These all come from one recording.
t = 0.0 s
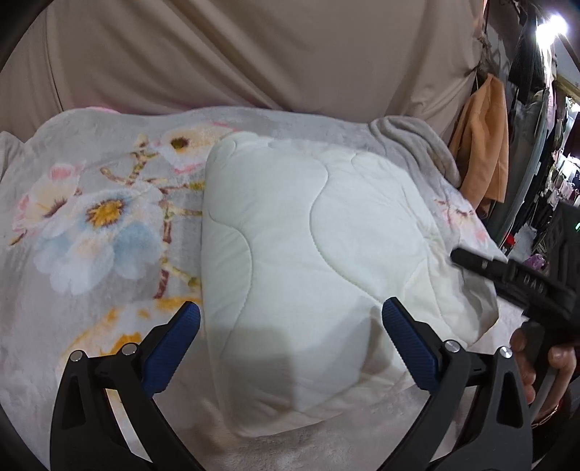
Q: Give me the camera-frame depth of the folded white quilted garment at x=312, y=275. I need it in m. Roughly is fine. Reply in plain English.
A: Seen from the camera, the folded white quilted garment at x=312, y=275 lies at a depth of 0.13 m.
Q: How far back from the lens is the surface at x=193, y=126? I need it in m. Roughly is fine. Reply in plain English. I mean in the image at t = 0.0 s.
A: The range from the camera to the surface at x=193, y=126 is 0.38 m.
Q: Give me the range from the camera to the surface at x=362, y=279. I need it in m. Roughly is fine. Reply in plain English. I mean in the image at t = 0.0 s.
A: The distance from the camera to the surface at x=362, y=279 is 0.14 m.
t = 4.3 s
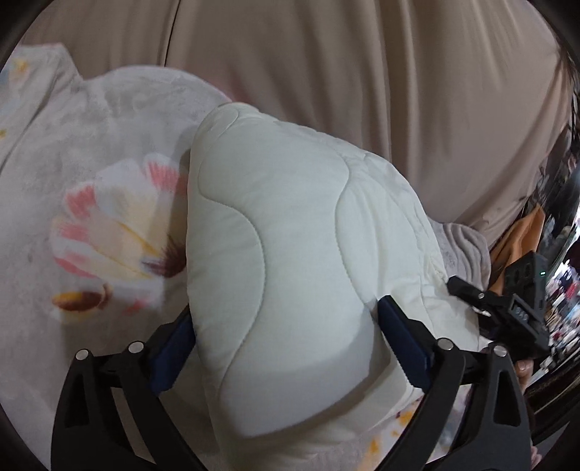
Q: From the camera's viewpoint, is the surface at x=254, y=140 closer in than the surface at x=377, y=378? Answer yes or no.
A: No
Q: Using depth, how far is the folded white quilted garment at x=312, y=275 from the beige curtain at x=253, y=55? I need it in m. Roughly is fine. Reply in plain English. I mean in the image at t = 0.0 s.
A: The beige curtain at x=253, y=55 lies at a distance from the folded white quilted garment at x=312, y=275 of about 0.50 m.
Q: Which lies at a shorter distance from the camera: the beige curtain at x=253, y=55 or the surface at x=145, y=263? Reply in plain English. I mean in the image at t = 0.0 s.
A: The nearer to the camera, of the beige curtain at x=253, y=55 and the surface at x=145, y=263, is the surface at x=145, y=263.
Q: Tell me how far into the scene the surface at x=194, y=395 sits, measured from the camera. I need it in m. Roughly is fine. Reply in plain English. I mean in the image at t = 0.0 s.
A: The depth at the surface at x=194, y=395 is 0.13 m.
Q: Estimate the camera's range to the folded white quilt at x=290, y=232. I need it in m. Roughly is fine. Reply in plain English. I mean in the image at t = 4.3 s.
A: The depth of the folded white quilt at x=290, y=232 is 0.10 m.
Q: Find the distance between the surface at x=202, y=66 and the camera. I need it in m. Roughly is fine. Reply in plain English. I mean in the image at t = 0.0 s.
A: The distance between the lens and the surface at x=202, y=66 is 0.36 m.
